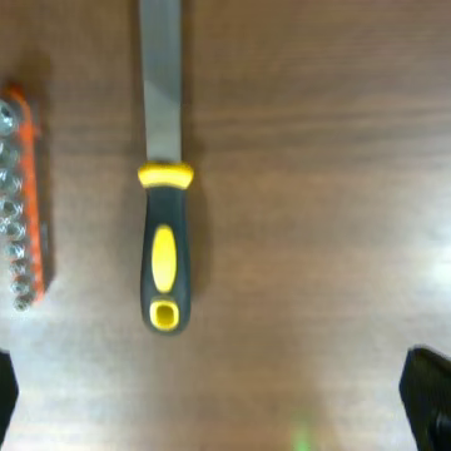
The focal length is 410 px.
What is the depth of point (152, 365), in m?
0.28
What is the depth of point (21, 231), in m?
0.21
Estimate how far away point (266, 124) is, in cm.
18.9
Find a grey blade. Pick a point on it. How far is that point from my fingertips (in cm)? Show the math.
Where the fingertips would meet: pixel (208, 371), depth ≈ 9.5 cm
Grey blade: pixel (158, 88), depth ≈ 17.7 cm
Forward = object depth - fingertip depth = 17.7 - 9.5 = 8.2 cm
Right of the fingertips ≈ -2.2 cm
Down from the fingertips ≈ -9.4 cm
Distance = sqrt(forward^2 + right^2 + down^2) = sqrt(8.2^2 + (-2.2)^2 + (-9.4)^2) = 12.7 cm
